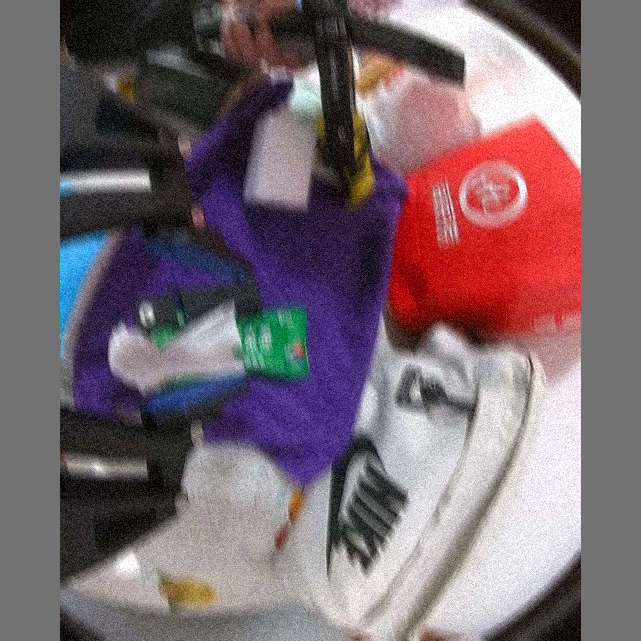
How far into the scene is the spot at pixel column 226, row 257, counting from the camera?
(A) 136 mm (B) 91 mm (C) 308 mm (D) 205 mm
B
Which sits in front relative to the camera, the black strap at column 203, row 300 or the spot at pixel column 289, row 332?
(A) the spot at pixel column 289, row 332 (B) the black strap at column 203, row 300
B
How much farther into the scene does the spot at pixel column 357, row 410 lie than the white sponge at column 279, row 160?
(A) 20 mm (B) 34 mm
B
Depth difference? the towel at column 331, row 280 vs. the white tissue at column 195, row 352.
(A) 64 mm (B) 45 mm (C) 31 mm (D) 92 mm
D
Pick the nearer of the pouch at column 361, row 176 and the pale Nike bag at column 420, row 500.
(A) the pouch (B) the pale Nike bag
B
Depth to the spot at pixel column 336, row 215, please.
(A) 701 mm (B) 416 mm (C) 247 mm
C
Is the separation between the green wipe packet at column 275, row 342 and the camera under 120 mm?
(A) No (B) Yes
A
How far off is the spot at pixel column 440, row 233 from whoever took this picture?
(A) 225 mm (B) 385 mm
A
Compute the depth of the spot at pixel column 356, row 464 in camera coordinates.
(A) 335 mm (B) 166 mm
B
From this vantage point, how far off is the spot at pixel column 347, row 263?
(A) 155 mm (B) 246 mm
B
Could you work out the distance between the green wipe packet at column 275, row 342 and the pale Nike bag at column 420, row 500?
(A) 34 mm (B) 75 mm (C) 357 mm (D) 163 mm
D
